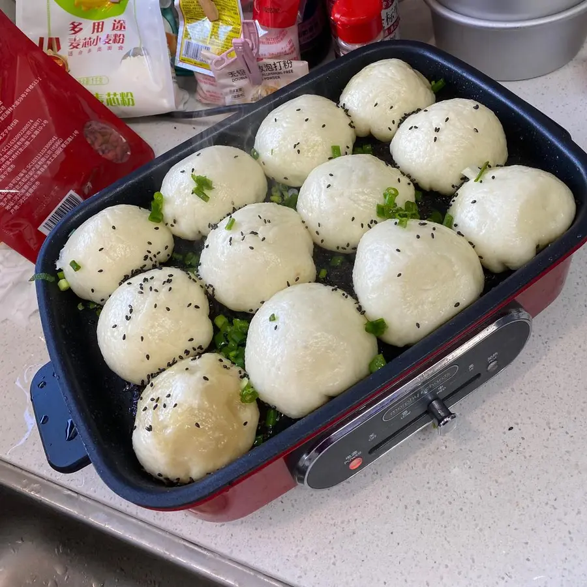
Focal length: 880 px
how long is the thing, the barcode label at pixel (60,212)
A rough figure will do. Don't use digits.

Four centimetres.

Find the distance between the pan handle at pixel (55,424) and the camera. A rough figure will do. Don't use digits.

Fifty-five centimetres.

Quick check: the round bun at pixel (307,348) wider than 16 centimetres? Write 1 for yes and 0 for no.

0

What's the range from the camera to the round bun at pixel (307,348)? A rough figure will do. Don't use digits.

Fifty-one centimetres.

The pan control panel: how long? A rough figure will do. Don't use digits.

Sixteen centimetres.

